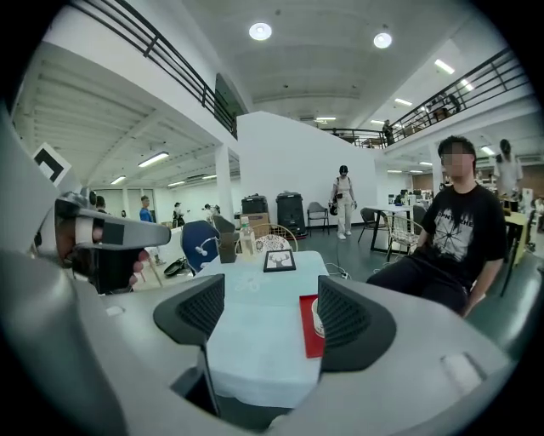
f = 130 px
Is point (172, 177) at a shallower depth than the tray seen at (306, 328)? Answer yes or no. No.
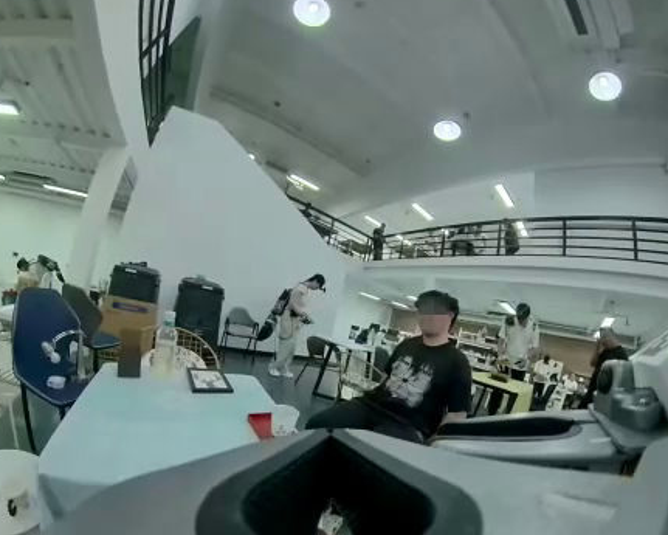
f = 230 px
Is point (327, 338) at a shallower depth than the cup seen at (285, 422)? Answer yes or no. No.
